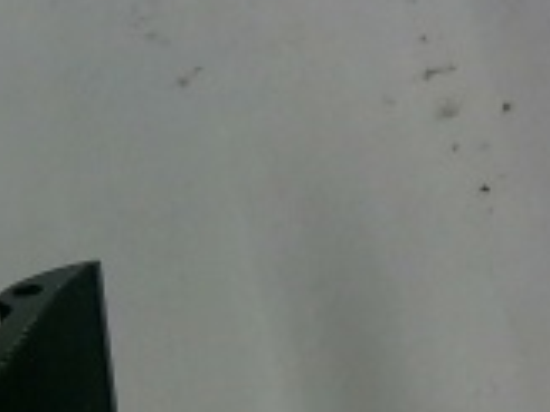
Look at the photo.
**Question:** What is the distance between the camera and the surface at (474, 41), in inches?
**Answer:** Along the camera's viewing axis, the surface at (474, 41) is 7.4 inches out.

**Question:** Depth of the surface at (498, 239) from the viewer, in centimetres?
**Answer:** The distance from the camera to the surface at (498, 239) is 18.4 centimetres.

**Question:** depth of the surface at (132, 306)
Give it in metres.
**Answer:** From where the picture was taken, the surface at (132, 306) is about 0.194 metres away.

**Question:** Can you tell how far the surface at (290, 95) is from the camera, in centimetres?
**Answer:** From the lens, the surface at (290, 95) is about 19.3 centimetres away.

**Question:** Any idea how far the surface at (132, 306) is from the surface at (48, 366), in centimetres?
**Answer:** The distance from the surface at (132, 306) to the surface at (48, 366) is 10.9 centimetres.

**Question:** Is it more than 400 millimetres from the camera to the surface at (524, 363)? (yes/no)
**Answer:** No

